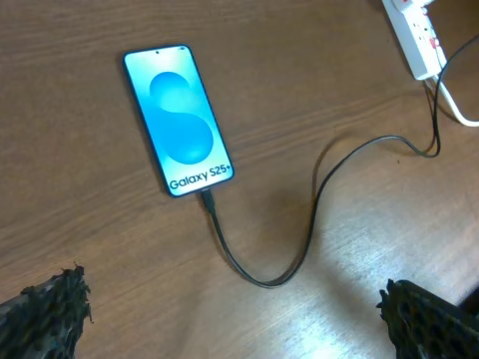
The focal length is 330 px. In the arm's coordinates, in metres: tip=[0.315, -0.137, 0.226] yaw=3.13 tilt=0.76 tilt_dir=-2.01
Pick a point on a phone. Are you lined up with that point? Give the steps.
Phone: at (186, 139)
Spot straight below the gripper: (147, 266)
Error right in the image ≈ 0.029 m
Error up in the image ≈ 0.130 m
Image right, in the arm's axes = (cos(yaw), sin(yaw)) = (cos(3.13), sin(3.13)) = (-1.000, 0.012)
Image up, in the arm's axes = (-sin(yaw), cos(yaw)) = (-0.012, -1.000)
Move = error right × image right + error up × image up = 0.029 × (-1.000, 0.012) + 0.130 × (-0.012, -1.000) = (-0.031, -0.130) m
Goal = tip + move = (0.315, -0.137) + (-0.031, -0.130) = (0.284, -0.267) m
Length of the move = √((-0.031)² + (-0.130)²) = 0.134 m
Lined up (within 0.02 m)? 0.134 ≥ 0.02, so no
